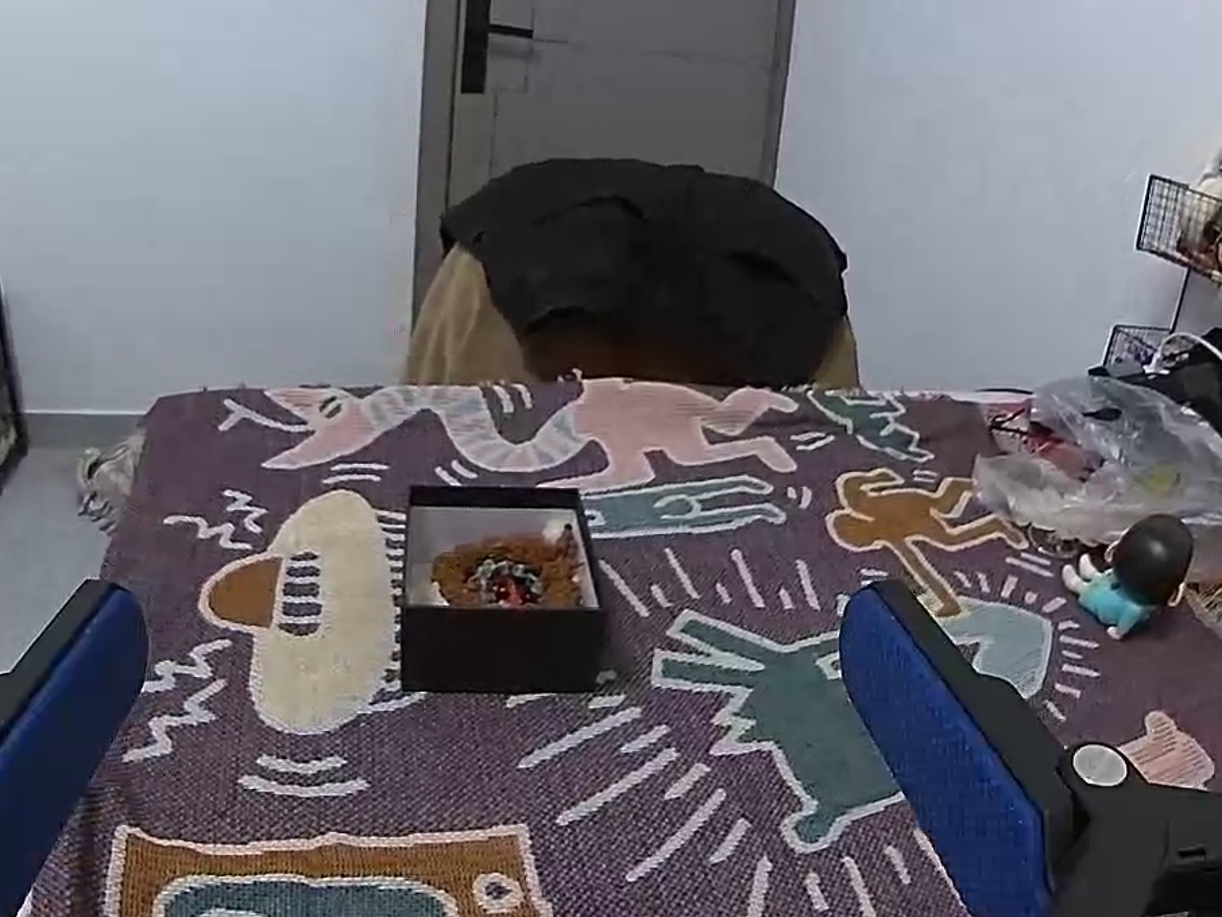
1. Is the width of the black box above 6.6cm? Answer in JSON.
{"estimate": true}
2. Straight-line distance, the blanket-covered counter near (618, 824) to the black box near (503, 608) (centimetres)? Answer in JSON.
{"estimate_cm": 12.0}
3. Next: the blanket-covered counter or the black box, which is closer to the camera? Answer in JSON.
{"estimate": "blanket-covered counter"}
